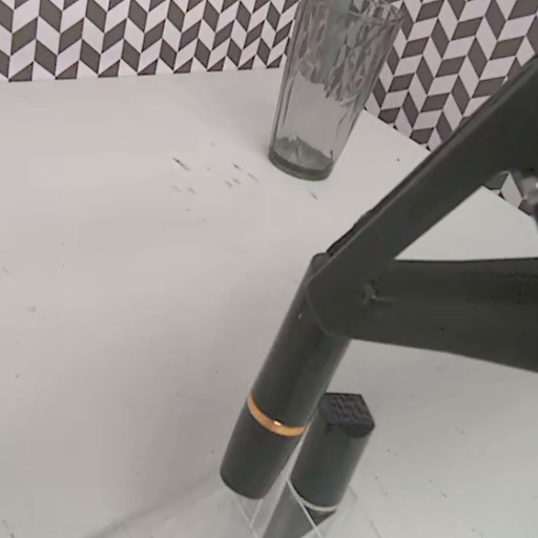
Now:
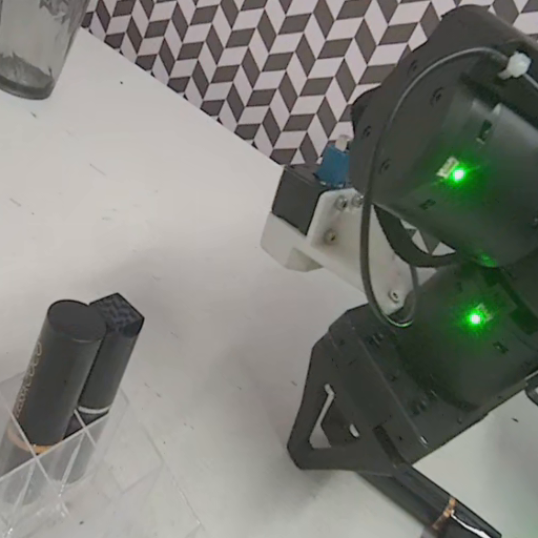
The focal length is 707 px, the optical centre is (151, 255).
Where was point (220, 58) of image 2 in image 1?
hidden
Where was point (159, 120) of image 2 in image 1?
hidden
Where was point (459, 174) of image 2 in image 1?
moved
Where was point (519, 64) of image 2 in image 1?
moved
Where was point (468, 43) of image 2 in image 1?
moved
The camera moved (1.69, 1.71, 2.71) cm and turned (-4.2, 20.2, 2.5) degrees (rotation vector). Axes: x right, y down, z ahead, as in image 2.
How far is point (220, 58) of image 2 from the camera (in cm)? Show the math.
Match in image 1: hidden, so can't triangulate
Estimated depth ≈ 76.2 cm
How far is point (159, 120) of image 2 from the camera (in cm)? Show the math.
Match in image 1: hidden, so can't triangulate
Estimated depth ≈ 68.9 cm
